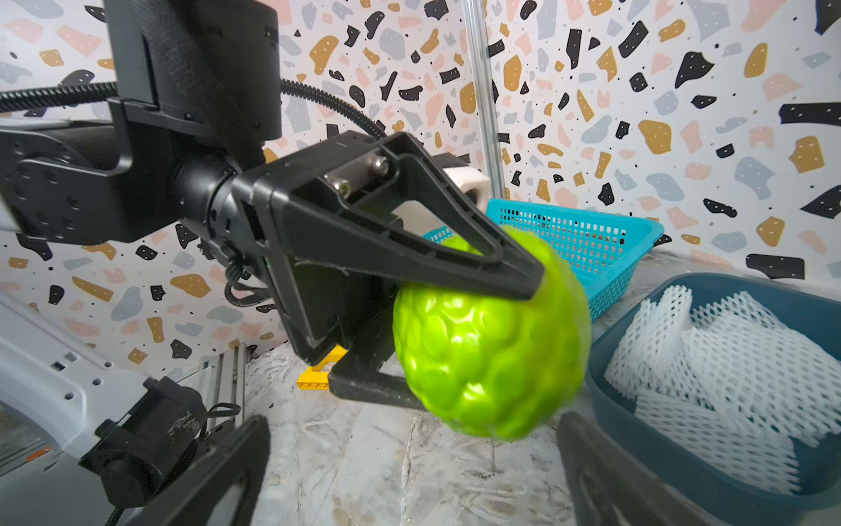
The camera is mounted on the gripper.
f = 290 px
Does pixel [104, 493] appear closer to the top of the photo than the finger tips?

no

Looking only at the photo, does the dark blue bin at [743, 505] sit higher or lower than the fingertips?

lower

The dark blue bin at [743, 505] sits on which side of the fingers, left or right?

right

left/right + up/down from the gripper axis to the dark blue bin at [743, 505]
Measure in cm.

right: 22.7 cm; down: 14.5 cm

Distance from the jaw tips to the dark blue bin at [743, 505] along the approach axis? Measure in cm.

5.2 cm

